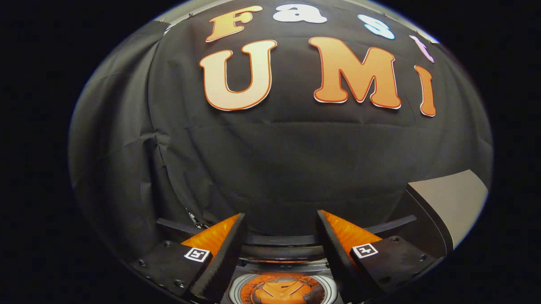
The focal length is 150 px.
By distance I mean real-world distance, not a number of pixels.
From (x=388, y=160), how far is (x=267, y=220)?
0.689 metres

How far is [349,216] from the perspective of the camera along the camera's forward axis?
0.591 meters

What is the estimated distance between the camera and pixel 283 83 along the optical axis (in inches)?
17.87

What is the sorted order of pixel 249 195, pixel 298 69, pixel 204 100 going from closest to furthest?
pixel 298 69
pixel 204 100
pixel 249 195

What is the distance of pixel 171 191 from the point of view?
22.75 inches

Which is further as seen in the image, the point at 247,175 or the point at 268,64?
the point at 247,175

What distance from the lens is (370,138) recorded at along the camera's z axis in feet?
1.522

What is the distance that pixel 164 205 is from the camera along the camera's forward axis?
50.2 centimetres

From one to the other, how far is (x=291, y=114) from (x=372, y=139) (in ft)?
1.116

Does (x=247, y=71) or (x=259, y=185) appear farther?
(x=259, y=185)

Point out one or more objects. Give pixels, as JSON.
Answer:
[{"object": "washing machine lid", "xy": [451, 202]}]

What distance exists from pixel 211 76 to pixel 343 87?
0.517 metres

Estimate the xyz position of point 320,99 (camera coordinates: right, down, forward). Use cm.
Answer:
(17.0, -20.9, 45.0)

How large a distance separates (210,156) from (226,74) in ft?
1.344

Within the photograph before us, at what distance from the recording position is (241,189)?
64.6cm

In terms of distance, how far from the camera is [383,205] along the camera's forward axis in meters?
0.542

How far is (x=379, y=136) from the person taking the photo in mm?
454

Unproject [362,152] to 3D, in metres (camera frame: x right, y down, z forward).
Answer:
(0.363, 0.002, 0.489)
